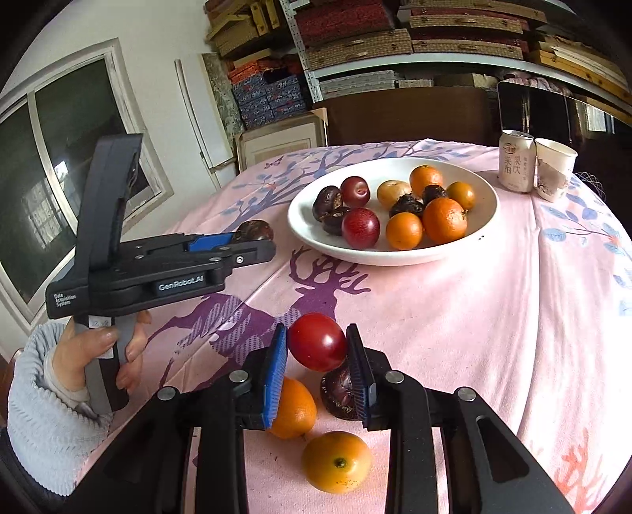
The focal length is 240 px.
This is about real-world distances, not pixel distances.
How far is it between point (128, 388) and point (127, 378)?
1.3 cm

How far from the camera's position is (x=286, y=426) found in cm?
11.5

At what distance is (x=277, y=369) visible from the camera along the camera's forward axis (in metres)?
0.086

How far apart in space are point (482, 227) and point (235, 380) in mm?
213

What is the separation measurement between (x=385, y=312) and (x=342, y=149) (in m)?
0.508

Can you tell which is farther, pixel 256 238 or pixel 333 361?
pixel 256 238

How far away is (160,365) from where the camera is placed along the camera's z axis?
0.639ft

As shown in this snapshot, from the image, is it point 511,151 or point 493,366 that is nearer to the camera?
point 493,366

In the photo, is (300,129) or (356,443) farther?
(300,129)

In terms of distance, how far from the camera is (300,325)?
11.3 centimetres

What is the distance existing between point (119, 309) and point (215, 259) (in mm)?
66

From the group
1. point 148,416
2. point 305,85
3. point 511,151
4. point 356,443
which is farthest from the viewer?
point 305,85

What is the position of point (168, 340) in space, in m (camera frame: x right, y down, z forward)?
(-0.162, 0.076, 0.220)

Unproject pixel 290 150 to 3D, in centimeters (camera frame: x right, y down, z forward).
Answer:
(-15.3, -66.4, 123.4)

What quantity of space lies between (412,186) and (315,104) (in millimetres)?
1104

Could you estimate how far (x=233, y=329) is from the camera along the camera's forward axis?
0.214m

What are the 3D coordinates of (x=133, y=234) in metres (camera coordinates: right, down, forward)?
(-0.973, -0.189, 1.005)

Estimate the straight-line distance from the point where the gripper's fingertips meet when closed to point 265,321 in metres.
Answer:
0.095

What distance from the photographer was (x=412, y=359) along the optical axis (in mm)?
149

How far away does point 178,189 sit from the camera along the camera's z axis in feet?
3.919

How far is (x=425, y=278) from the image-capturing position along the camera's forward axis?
0.199 m

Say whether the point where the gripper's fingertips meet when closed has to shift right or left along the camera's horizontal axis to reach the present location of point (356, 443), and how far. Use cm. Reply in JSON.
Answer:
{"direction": "right", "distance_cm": 1.8}

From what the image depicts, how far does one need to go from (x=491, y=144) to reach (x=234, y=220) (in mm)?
1087

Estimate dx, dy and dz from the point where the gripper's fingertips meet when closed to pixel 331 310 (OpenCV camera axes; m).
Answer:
(0.010, -0.003, 0.072)

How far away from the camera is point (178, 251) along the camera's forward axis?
191 millimetres

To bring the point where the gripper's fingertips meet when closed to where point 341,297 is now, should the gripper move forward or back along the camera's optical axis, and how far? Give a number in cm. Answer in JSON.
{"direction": "forward", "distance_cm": 8.0}

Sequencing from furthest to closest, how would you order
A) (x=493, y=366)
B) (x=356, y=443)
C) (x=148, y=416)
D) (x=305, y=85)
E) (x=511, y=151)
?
(x=305, y=85)
(x=511, y=151)
(x=493, y=366)
(x=356, y=443)
(x=148, y=416)
